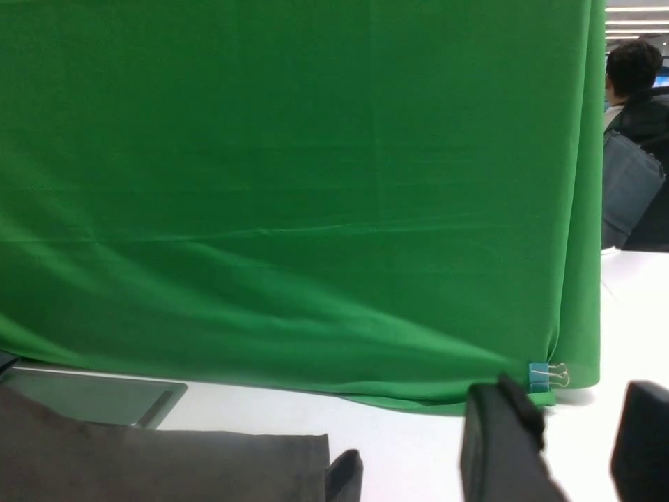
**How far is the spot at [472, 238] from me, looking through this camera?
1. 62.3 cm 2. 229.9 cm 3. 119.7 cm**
1.

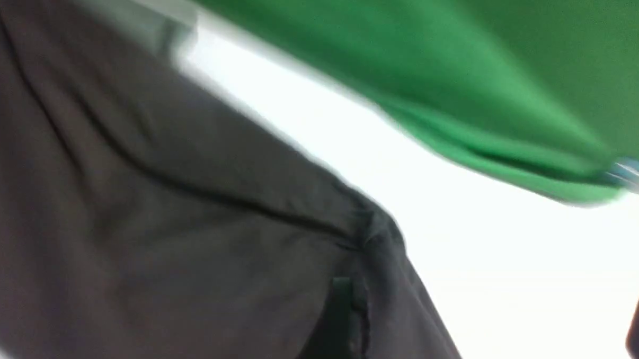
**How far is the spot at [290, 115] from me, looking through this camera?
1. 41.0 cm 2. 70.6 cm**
1.

